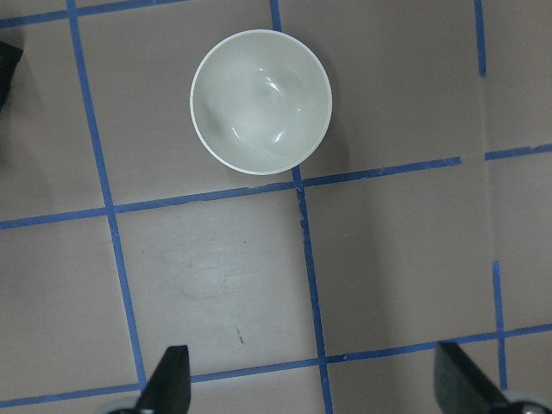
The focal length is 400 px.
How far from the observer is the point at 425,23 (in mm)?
483

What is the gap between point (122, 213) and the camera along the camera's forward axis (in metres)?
0.504

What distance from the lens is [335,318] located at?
0.528 m

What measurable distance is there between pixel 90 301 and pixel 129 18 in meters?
0.355

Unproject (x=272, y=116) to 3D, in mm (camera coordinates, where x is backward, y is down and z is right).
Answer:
(-493, -113, -8)

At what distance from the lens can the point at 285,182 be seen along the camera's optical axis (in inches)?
19.91

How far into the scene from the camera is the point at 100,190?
50.0 centimetres

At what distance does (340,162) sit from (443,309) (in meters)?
0.239

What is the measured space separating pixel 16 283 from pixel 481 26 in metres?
0.665

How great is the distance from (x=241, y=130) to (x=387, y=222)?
0.718 feet

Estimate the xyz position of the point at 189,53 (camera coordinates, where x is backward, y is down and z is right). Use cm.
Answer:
(-48.4, -18.8, -10.8)

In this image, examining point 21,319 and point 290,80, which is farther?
point 21,319

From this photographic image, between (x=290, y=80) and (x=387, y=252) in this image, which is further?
(x=387, y=252)

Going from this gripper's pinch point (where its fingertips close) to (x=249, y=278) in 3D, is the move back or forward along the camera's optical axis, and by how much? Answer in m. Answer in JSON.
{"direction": "forward", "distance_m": 0.358}

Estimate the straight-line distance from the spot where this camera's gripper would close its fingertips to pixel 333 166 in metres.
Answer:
0.366

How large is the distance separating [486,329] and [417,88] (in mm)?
331

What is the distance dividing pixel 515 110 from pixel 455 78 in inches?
3.43

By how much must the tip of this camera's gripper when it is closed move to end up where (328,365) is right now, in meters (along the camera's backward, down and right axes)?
(-0.375, 0.152, 0.054)

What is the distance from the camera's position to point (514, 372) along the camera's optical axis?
1.780 feet

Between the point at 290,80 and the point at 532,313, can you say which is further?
the point at 532,313

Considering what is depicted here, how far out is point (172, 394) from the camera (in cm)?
12.4

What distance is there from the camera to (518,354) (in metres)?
0.539

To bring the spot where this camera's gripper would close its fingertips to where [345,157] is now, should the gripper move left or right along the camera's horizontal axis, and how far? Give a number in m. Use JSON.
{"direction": "right", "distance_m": 0.072}

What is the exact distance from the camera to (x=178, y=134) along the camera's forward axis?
0.495 meters

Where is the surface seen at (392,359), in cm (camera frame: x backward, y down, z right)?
(-53.6, 20.2, 15.4)
